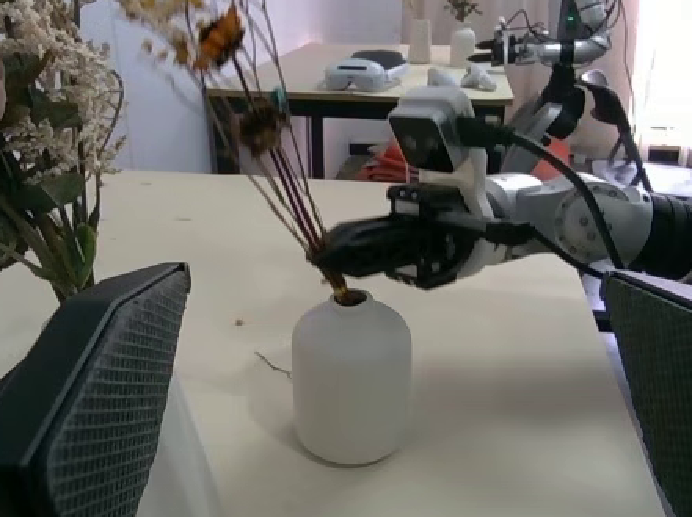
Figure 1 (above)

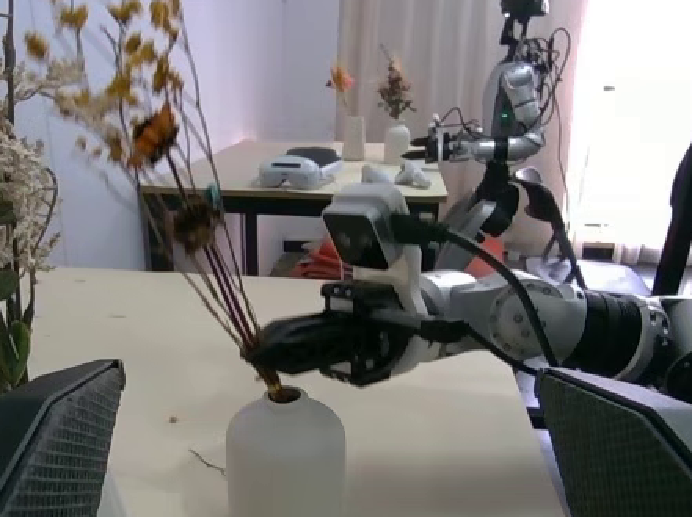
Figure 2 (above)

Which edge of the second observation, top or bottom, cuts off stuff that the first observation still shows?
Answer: Bottom
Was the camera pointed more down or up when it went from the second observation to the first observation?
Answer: Down
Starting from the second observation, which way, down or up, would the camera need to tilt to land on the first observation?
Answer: Down
